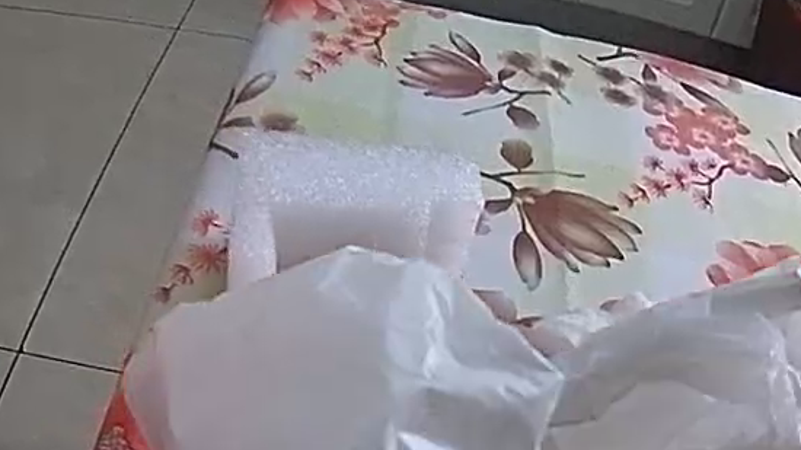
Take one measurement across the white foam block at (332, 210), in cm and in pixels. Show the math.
Physical size: about 8.2 cm
Edge pixels: (233, 210), (481, 210)
Size in the image = 481 - 233 = 248 px
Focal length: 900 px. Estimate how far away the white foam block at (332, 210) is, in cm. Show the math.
Depth = focal length * physical size / size in the image = 900 * 8.2 / 248 = 29.8 cm
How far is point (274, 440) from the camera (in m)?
0.095
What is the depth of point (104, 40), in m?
1.515
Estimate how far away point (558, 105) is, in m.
0.436
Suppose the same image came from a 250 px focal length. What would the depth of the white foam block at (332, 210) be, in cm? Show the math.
Depth = focal length * physical size / size in the image = 250 * 8.2 / 248 = 8.3 cm
